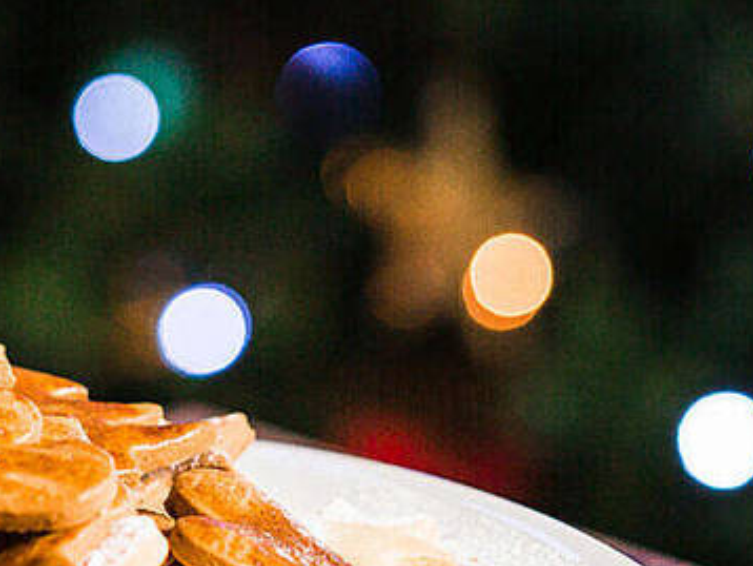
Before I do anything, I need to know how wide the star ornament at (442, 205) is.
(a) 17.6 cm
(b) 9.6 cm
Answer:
(b)
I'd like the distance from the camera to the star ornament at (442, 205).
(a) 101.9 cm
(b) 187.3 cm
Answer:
(a)
